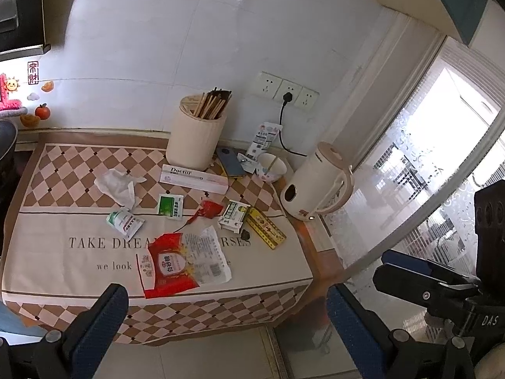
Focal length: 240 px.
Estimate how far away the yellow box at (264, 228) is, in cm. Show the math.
True span ~ 13.5 cm
Opposite edges: (247, 211), (280, 244)
Span in the image = sqrt((280 - 247)**2 + (244 - 211)**2) = 47 px
Distance = focal length * true span / span in the image = 240 * 13.5 / 47 = 68.9 cm
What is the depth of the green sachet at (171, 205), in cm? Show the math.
True span ~ 6.7 cm
Opposite edges: (158, 204), (183, 206)
Span in the image = sqrt((183 - 158)**2 + (206 - 204)**2) = 25 px
Distance = focal length * true span / span in the image = 240 * 6.7 / 25 = 64.3 cm
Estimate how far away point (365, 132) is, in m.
0.709
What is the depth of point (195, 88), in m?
0.654
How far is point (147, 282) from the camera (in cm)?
46.4
